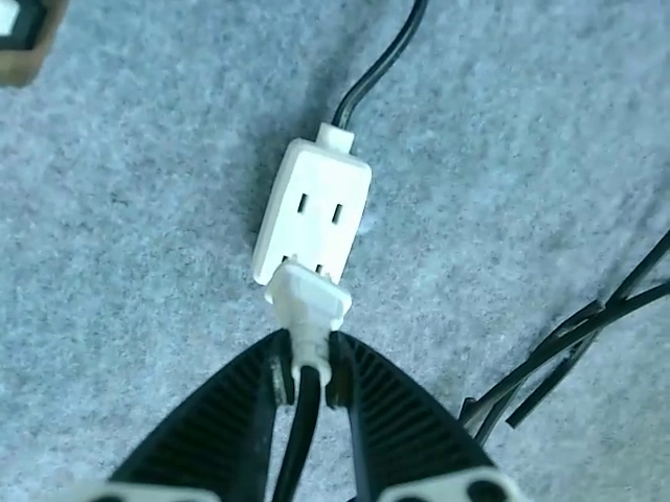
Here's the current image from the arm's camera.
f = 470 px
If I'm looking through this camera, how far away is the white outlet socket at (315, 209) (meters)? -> 0.153 meters.
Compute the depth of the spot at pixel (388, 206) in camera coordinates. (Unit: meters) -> 0.176 meters.
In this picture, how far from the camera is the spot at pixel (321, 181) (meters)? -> 0.150 meters.
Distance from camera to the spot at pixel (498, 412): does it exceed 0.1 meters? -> Yes.
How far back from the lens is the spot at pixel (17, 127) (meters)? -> 0.143 meters.
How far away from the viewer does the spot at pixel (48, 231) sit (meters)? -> 0.157 meters.
